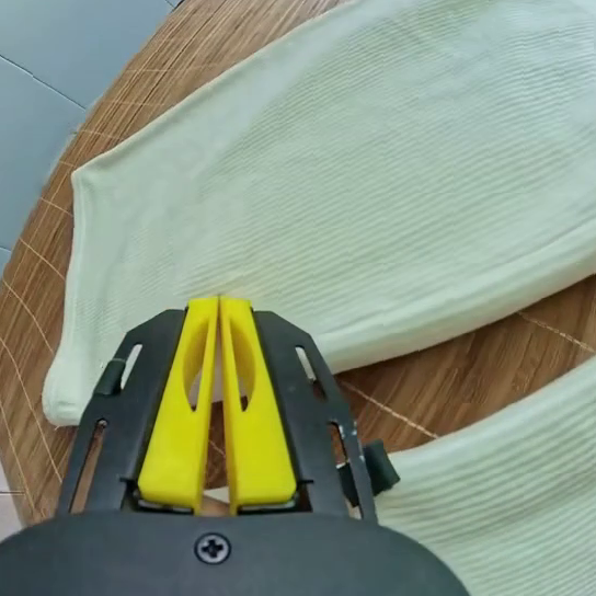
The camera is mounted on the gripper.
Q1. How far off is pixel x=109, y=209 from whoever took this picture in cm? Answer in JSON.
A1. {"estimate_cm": 25.0}

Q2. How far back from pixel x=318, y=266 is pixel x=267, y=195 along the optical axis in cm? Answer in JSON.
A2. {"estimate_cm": 2.7}

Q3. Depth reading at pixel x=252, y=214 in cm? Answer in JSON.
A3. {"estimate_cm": 17.7}

